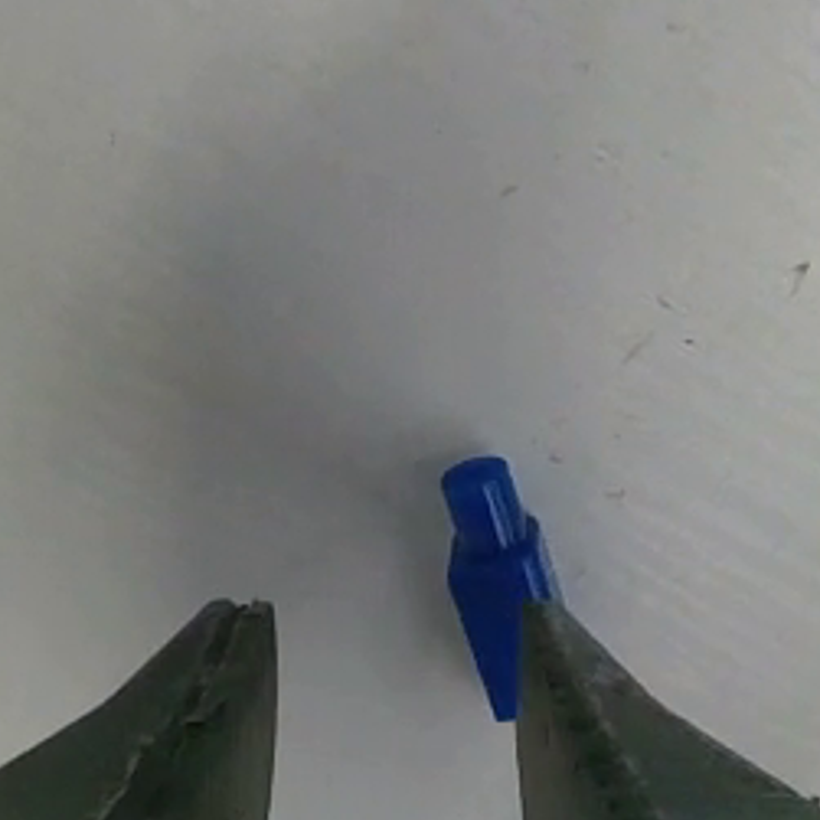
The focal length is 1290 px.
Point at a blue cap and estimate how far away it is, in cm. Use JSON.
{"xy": [498, 540], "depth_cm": 16.1}
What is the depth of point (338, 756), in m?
0.188
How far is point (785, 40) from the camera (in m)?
0.142
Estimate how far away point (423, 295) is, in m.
0.158
